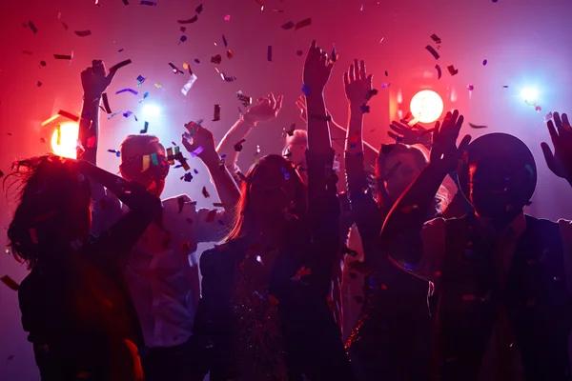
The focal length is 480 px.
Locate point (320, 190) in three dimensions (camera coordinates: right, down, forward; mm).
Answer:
(144, 2, 1985)

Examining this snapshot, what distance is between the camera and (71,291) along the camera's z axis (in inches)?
74.9

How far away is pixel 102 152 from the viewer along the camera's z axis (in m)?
6.08

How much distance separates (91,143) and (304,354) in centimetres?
171

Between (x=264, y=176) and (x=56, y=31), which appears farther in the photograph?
(x=56, y=31)

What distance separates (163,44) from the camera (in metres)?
5.88

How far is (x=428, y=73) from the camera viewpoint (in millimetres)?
6734

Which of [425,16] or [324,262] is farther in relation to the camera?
[425,16]

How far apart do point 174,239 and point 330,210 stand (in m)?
1.03

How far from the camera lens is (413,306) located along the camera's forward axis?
2174mm

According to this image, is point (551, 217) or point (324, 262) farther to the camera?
point (551, 217)

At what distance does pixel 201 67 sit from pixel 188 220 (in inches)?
166

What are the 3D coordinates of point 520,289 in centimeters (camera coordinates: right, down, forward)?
(87, 36, 176)

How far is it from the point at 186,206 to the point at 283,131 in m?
3.96

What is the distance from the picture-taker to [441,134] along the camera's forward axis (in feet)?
5.88

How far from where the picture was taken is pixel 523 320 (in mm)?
1722

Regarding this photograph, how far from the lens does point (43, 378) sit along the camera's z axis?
191 centimetres

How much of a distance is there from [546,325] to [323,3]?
16.9 feet

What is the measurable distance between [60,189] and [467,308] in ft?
5.46

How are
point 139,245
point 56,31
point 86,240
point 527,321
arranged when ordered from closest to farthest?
point 527,321 < point 86,240 < point 139,245 < point 56,31

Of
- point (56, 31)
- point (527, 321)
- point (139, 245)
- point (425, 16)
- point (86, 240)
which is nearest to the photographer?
point (527, 321)

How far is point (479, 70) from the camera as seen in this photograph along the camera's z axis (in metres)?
7.06

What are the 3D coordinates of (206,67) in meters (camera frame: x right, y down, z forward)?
(-1.07, -1.66, 6.42)
